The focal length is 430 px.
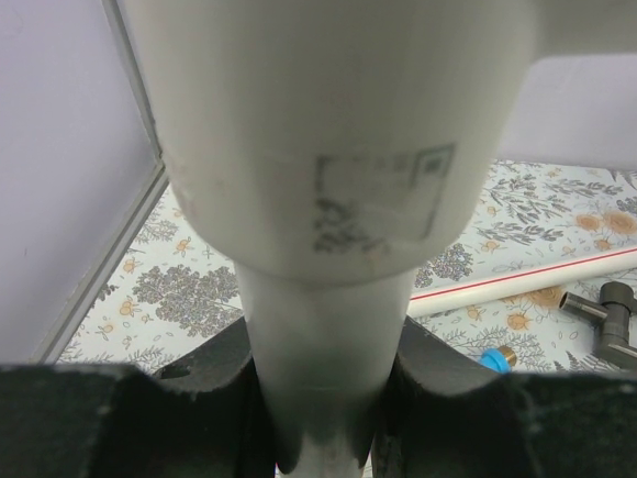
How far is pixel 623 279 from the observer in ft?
1.538

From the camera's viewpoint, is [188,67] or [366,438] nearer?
[188,67]

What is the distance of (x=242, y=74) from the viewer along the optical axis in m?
0.042

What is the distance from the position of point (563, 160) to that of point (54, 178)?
664mm

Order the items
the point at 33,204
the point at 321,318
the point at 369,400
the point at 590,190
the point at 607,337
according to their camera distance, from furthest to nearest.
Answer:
the point at 590,190
the point at 33,204
the point at 607,337
the point at 369,400
the point at 321,318

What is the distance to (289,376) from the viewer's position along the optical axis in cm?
7.6

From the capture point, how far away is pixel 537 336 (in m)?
0.422

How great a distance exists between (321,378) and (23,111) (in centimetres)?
47.8

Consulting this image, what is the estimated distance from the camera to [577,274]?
45.9cm

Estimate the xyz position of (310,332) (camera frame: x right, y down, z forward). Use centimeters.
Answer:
(-0.1, 1.4, 6.6)

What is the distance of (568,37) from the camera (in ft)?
0.154

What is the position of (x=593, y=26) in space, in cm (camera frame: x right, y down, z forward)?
(3.0, -2.3, 4.6)

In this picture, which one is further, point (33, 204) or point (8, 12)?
point (33, 204)

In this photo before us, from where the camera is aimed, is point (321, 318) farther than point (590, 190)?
No

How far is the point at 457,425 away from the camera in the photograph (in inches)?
1.94

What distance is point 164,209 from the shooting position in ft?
1.834

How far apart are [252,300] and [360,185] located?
0.094 ft

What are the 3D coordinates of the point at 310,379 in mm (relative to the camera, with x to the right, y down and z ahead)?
(-1, 24, 75)

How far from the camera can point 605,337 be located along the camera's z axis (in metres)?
0.395

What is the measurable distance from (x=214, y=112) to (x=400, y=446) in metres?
0.063

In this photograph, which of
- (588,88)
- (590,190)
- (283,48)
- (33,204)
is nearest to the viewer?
(283,48)

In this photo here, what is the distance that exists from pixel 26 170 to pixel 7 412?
494mm

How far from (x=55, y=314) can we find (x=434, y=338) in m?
0.521
